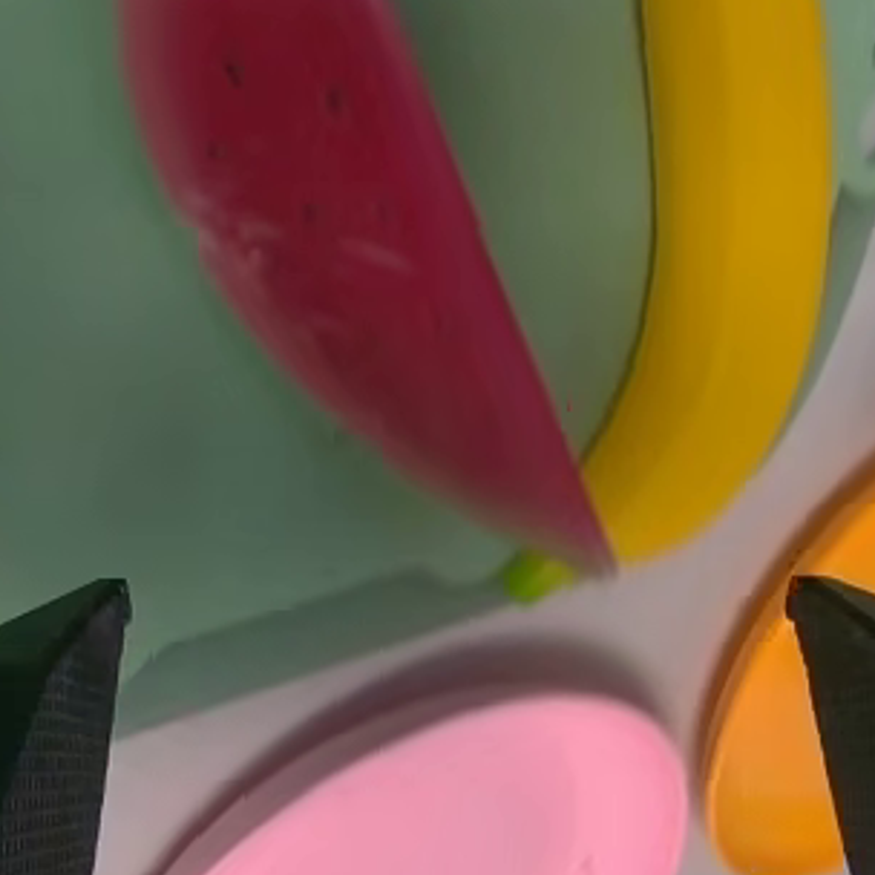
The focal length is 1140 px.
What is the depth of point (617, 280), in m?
0.238
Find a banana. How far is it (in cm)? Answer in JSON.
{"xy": [732, 15], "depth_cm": 20.3}
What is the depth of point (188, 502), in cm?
21.3
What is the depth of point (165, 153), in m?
0.165
